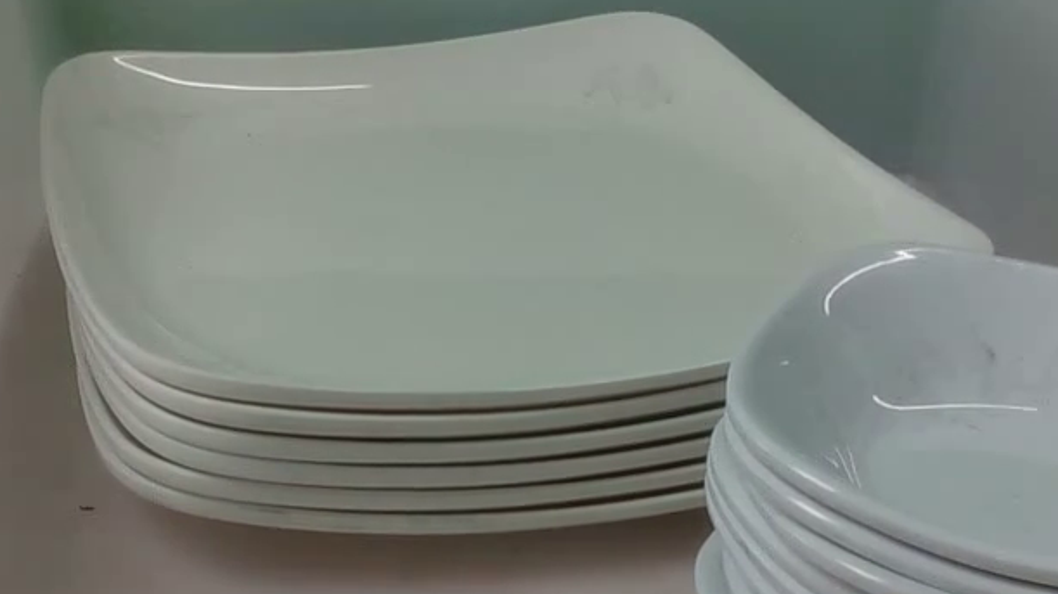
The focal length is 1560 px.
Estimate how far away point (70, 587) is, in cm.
39.8
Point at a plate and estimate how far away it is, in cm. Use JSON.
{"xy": [341, 215], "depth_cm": 47.2}
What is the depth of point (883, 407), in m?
0.338
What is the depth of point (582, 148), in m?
0.515
